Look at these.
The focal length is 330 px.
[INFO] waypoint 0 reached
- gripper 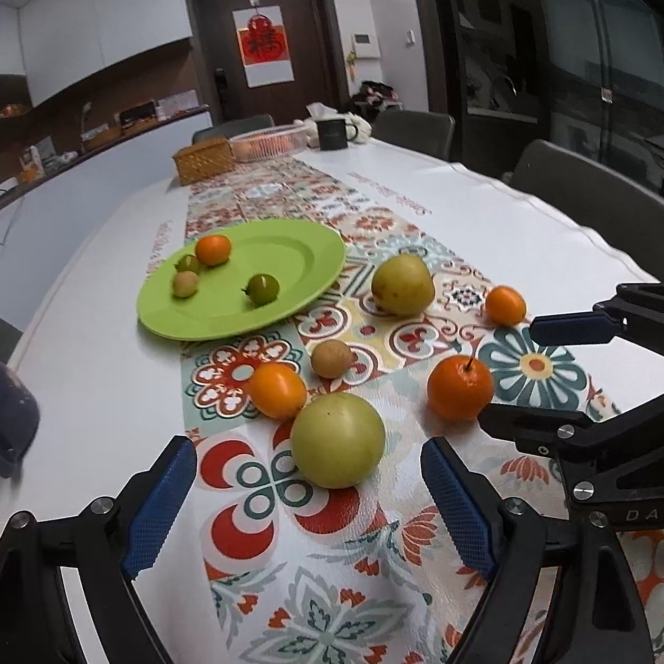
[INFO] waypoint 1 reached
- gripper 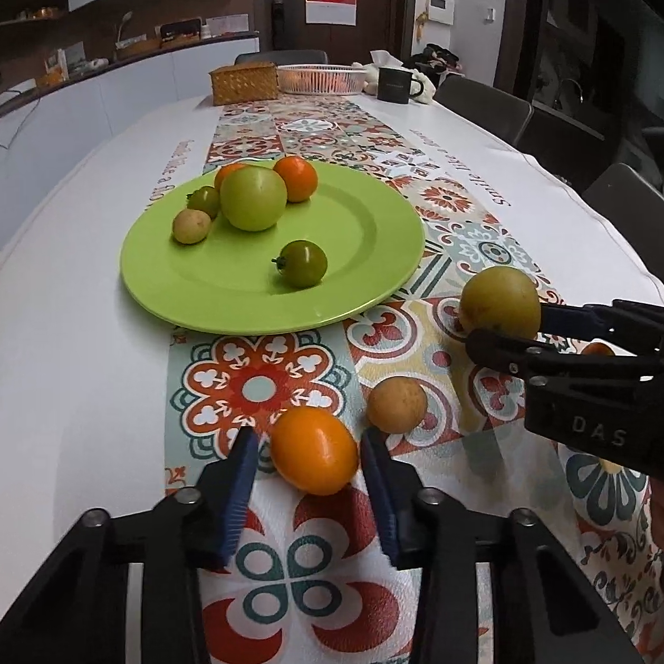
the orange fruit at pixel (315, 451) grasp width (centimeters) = 3.7
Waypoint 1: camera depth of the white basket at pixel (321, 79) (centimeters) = 58.9
